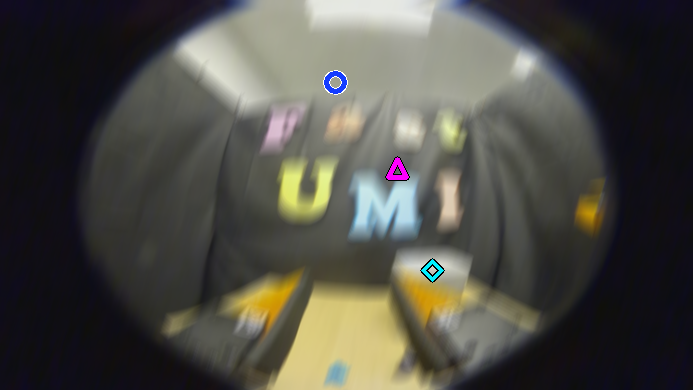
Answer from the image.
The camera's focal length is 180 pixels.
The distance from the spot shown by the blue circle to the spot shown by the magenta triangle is 215.8 cm.
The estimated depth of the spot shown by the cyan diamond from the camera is 43.6 cm.
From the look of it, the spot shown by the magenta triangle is 101.3 cm from the camera.
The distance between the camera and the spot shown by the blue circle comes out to 207.5 cm.
